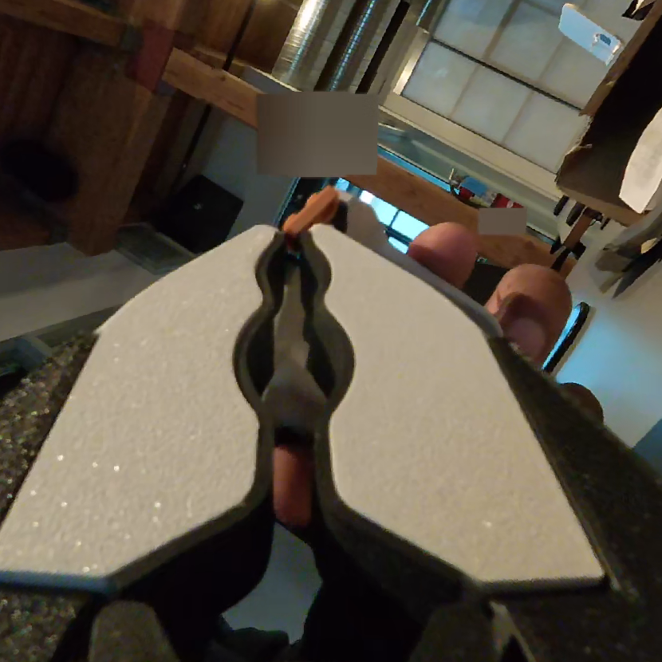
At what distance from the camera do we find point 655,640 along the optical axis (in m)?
0.06

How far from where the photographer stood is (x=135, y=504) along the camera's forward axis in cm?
7.1

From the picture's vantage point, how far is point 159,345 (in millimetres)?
92

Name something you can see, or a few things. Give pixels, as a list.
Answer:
- orange plate [313, 210]

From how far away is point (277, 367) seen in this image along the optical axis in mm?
161

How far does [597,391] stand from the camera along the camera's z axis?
1.220 feet

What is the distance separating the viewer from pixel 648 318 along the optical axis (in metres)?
0.36

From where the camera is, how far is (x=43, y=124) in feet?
11.80

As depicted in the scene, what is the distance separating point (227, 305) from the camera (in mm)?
100
